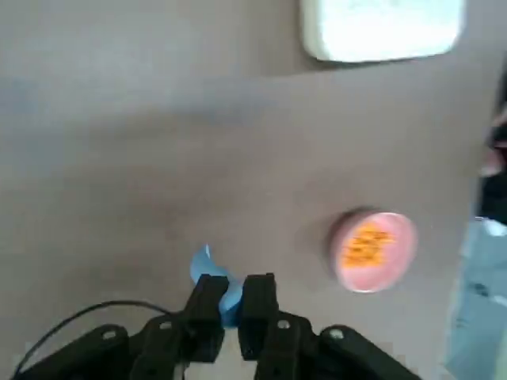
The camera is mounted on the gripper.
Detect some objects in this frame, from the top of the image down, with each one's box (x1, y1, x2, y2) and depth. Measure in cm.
1. white plastic container: [301, 0, 465, 63]; 32.5 cm
2. pink bowl: [330, 211, 417, 292]; 49.7 cm
3. orange food pieces: [341, 222, 395, 268]; 49.6 cm

